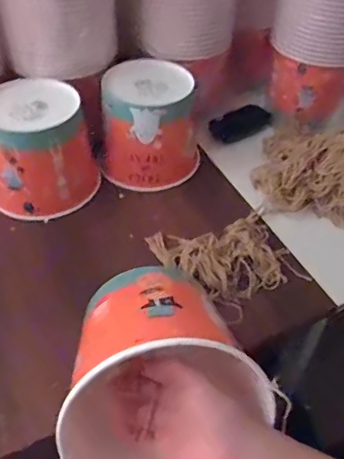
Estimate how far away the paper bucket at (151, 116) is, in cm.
70.2
